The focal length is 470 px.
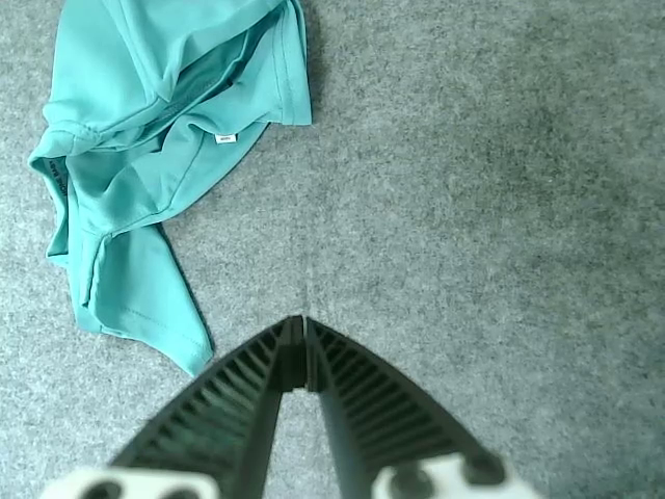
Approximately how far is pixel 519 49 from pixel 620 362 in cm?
15.7

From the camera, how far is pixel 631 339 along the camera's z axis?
0.741ft

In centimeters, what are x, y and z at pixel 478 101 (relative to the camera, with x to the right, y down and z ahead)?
(7.5, -7.0, 22.8)

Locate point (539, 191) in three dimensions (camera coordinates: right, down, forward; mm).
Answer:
(103, -26, 226)

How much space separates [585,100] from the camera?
0.729 ft

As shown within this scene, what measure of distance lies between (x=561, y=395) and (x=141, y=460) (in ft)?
0.690

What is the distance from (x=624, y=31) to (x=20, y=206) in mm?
324

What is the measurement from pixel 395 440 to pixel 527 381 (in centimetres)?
17.0

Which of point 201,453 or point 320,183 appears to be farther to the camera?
point 320,183

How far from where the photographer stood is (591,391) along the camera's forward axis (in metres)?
0.228

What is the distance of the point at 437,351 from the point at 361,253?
0.062 meters

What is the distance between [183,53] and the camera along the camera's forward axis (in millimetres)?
210

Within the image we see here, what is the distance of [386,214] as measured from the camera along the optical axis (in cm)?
23.7

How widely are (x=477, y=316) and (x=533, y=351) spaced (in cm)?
3.1

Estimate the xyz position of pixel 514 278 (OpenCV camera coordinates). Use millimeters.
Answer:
(93, 16, 231)

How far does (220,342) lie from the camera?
0.253m

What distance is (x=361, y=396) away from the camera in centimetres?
10.0

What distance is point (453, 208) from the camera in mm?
232

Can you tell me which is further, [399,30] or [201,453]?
[399,30]

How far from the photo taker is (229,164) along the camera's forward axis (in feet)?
0.789

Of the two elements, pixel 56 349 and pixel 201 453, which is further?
pixel 56 349
